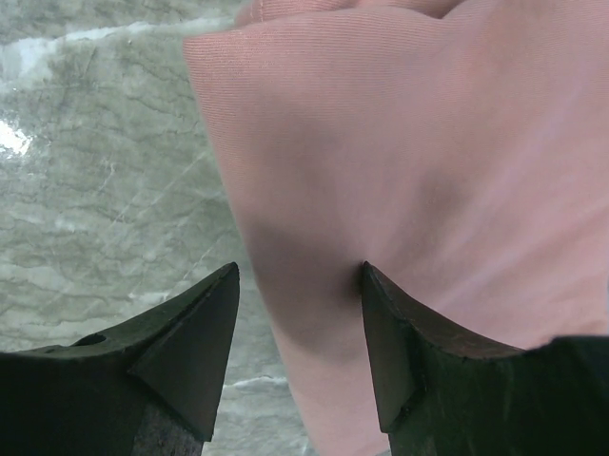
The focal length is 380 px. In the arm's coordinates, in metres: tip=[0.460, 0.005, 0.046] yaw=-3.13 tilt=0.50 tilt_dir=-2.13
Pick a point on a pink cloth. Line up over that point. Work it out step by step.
Pink cloth: at (422, 138)
Going straight down, the gripper lands at: (295, 266)
Gap right in the image ≈ 0.050 m
Gap up in the image ≈ 0.050 m
Image right, in the arm's axes = (cos(yaw), sin(yaw)) = (cos(-3.13), sin(-3.13)) = (-1.000, -0.012)
Image up, in the arm's axes = (-sin(yaw), cos(yaw)) = (0.012, -1.000)
Move = gap right × image right + gap up × image up = 0.050 × (-1.000, -0.012) + 0.050 × (0.012, -1.000) = (-0.049, -0.051) m
Target = tip + move = (0.460, 0.005) + (-0.049, -0.051) = (0.411, -0.046) m
Distance to move = √((-0.049)² + (-0.051)²) = 0.071 m
Lined up to begin with (within 0.02 m)? 0.071 ≥ 0.02, so no
